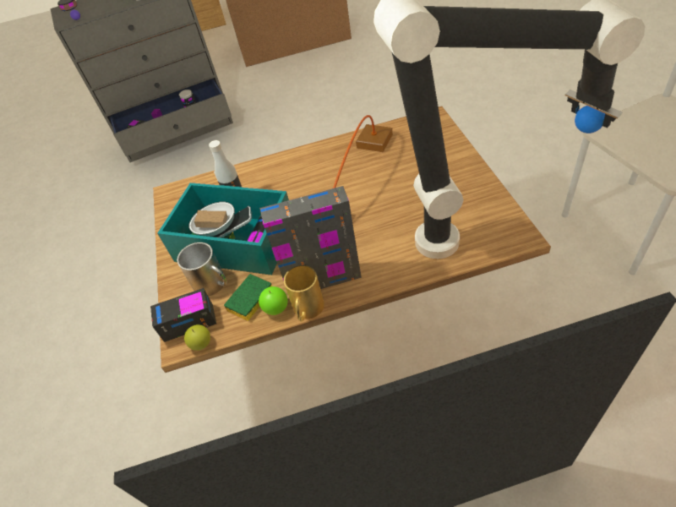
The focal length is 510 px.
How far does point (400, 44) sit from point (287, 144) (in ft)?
6.837

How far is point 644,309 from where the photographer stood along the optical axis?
3.005 ft

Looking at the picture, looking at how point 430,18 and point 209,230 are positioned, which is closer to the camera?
point 430,18

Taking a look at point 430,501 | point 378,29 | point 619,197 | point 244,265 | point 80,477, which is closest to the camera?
point 378,29

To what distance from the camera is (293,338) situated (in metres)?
2.042

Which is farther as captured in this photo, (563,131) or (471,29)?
(563,131)

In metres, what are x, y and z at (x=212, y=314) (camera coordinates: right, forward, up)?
(-0.311, 1.259, -0.152)

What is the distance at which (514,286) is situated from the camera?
206.3cm

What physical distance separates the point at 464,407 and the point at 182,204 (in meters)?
0.918

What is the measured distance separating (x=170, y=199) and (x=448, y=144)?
89.9 cm

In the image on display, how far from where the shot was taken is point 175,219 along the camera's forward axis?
1401mm

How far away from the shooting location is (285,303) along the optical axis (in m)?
1.241

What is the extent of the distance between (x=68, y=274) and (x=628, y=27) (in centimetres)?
243.6

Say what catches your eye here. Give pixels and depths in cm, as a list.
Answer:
- box [182,314]: 121.6 cm
- ball [589,120]: 114.5 cm

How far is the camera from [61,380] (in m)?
2.061

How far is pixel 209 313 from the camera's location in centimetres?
123.8

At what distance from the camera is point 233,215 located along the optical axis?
54.09 inches

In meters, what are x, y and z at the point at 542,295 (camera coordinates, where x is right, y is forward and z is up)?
(0.813, 2.016, -0.166)
